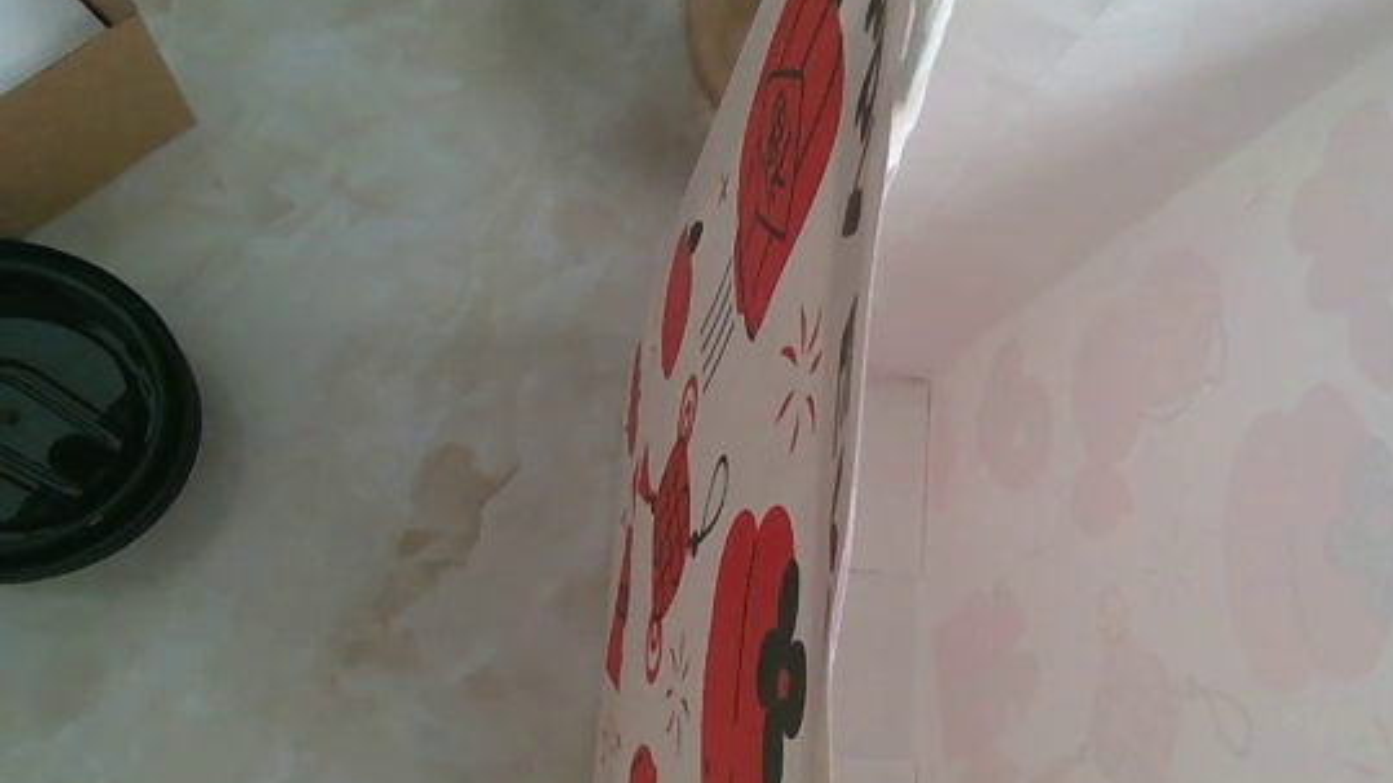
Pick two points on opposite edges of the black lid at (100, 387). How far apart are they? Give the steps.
True size ~ 8.1 cm
Edges: (100, 267), (100, 562)
Apparent size = 562 - 267 = 295 px
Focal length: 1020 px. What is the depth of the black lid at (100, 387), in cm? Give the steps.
Distance = focal length * true size / apparent size = 1020 * 8.1 / 295 = 28.0 cm
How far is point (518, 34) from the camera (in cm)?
35.7
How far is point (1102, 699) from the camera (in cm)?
24.9
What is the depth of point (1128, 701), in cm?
24.0
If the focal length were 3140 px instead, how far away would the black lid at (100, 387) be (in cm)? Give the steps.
Distance = focal length * true size / apparent size = 3140 * 8.1 / 295 = 86.2 cm
